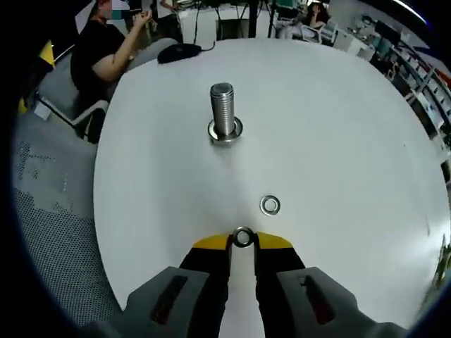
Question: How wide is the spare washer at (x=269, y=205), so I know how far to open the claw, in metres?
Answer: 0.02 m.

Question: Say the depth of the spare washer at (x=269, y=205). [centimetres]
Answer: 14 cm.

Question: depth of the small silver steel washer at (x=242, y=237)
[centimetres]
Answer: 12 cm.

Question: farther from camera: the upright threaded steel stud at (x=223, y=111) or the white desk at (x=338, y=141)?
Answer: The white desk.

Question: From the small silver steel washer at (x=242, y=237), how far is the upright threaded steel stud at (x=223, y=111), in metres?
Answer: 0.11 m.

